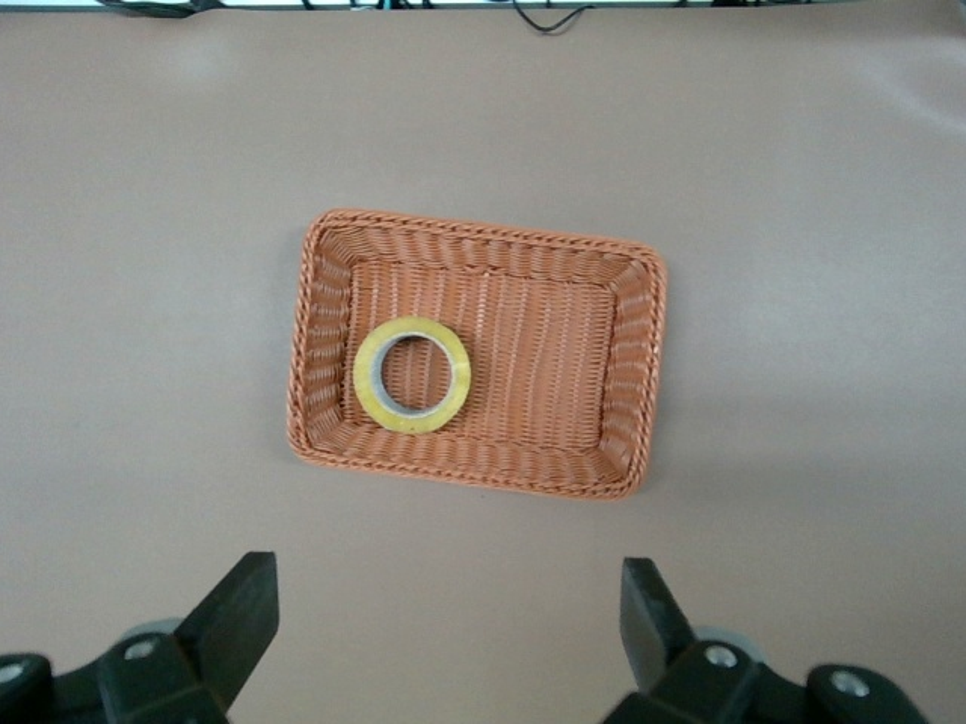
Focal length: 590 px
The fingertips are 45.1 cm off the table.
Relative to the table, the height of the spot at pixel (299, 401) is 5.5 cm.
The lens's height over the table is 61.4 cm.
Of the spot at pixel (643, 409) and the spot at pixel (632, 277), the spot at pixel (643, 409) is higher.
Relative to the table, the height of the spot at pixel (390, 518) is 0.0 cm.
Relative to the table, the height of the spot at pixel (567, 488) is 5.5 cm.
